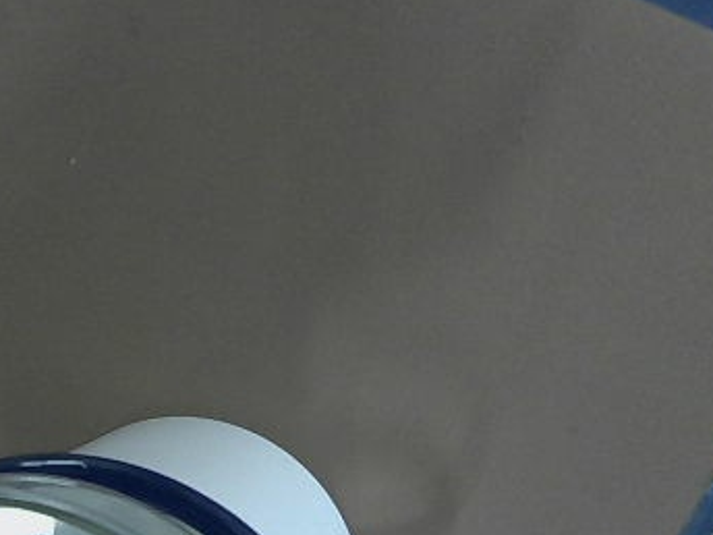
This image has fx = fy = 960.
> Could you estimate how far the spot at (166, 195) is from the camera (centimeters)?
26.8
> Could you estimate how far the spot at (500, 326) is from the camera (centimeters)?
26.2
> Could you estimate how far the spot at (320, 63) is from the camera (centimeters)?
26.6
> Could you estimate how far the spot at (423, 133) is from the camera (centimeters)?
26.3
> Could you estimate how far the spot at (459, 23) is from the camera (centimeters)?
26.3
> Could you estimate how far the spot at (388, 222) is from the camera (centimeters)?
26.4
